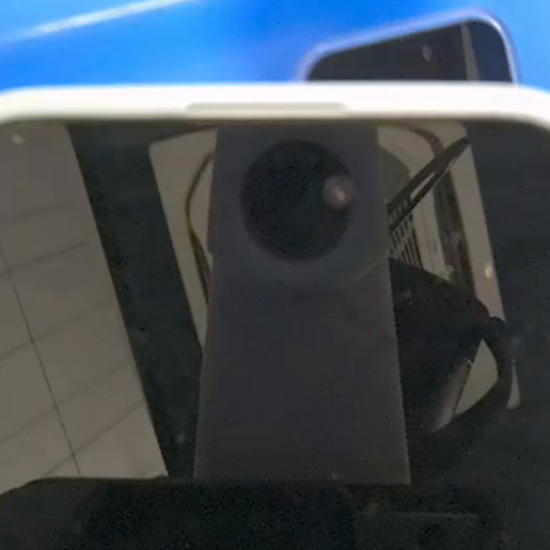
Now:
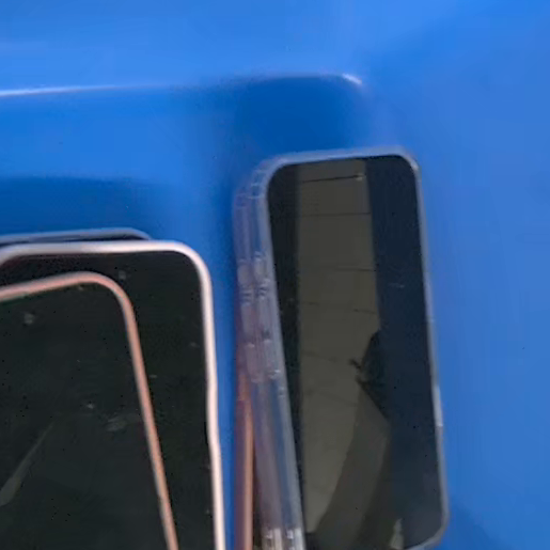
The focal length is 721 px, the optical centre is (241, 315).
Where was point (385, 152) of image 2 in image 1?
[456, 18]
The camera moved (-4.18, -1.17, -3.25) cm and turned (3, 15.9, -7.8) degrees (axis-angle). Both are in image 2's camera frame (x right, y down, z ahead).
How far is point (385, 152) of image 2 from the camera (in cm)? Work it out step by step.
In image 1: (456, 18)
Lens distortion: small, but non-square pixels can throw off triangulation
Estimated depth ≈ 27.3 cm
